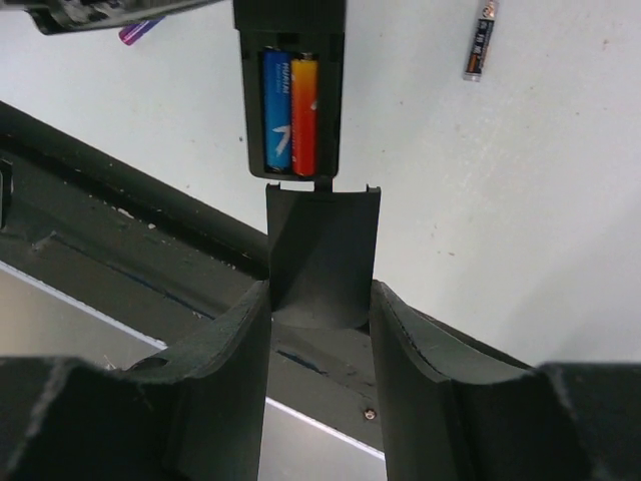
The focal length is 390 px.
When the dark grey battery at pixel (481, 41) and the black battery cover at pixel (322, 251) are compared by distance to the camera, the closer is the black battery cover.
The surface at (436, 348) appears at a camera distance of eighty-three millimetres.
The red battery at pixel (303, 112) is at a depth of one hundred forty-four millimetres.
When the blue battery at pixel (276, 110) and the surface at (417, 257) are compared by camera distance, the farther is the surface at (417, 257).
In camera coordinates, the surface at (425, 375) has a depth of sixty-three millimetres.
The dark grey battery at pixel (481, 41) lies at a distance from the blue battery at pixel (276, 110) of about one hundred forty-eight millimetres.
